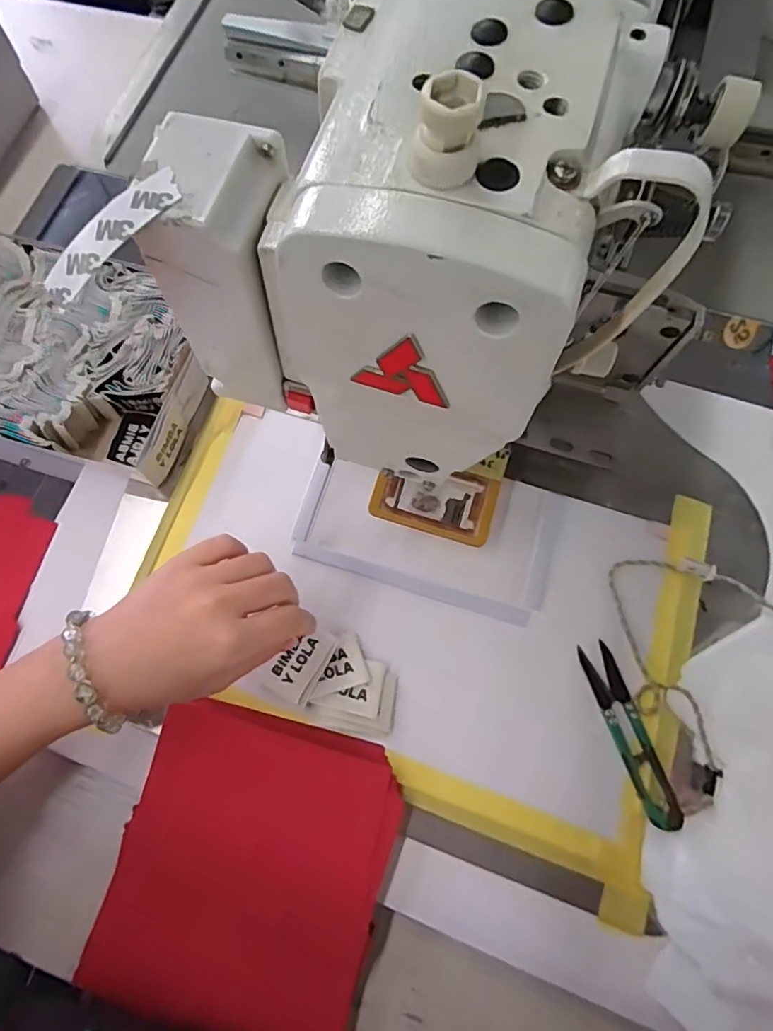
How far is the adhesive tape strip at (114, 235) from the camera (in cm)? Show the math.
Edge pixels: (47, 290), (173, 173)
Physical size ~ 5.8 cm
Apparent size = sqrt((173 - 47)**2 + (290 - 173)**2) = 172 px
Focal length ~ 570 px
Depth = focal length * physical size / apparent size = 570 * 5.8 / 172 = 19.2 cm
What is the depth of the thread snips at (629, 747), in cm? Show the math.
Edge pixels: (599, 645), (679, 830)
Physical size ~ 12.3 cm
Apparent size = sqrt((679 - 599)**2 + (830 - 645)**2) = 202 px
Depth = focal length * physical size / apparent size = 570 * 12.3 / 202 = 34.7 cm
